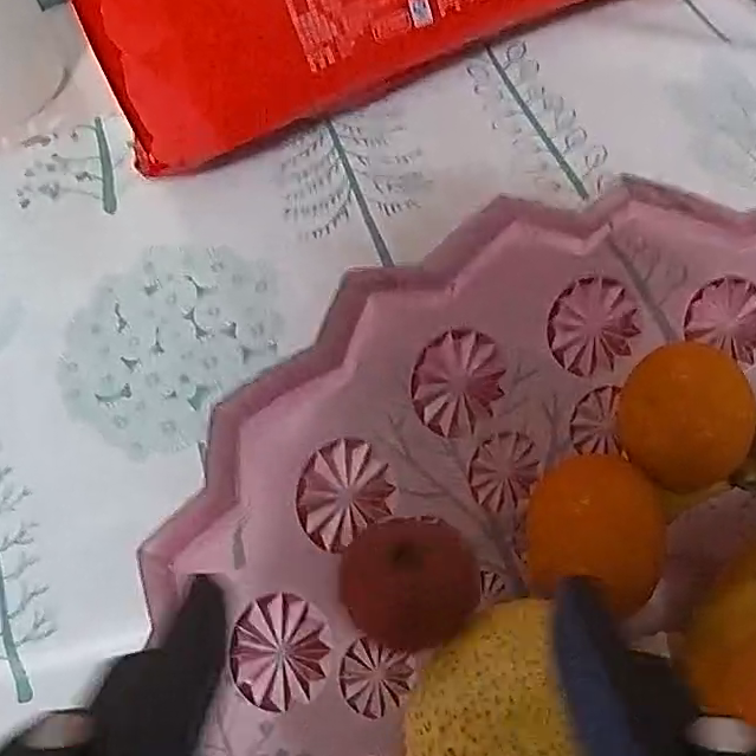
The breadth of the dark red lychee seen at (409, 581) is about 3.6 cm.
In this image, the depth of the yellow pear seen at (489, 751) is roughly 13.4 cm.
